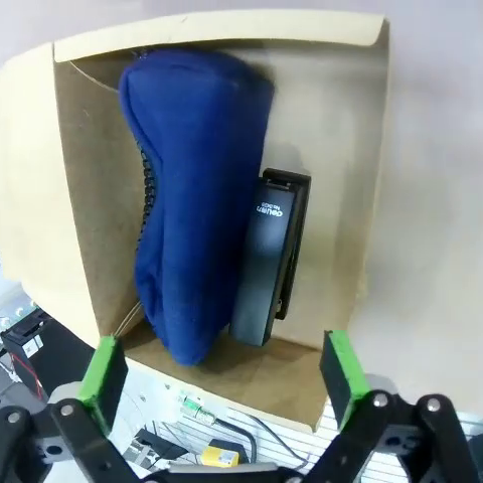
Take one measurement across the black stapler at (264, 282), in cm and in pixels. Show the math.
Real size ≈ 11.4 cm
Edge pixels: (252, 346), (287, 171)
Apparent size = √((287 - 252)² + (346 - 171)²) = 178 px
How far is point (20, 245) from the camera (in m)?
0.323
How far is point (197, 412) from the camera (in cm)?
54.3
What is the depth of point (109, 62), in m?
0.210
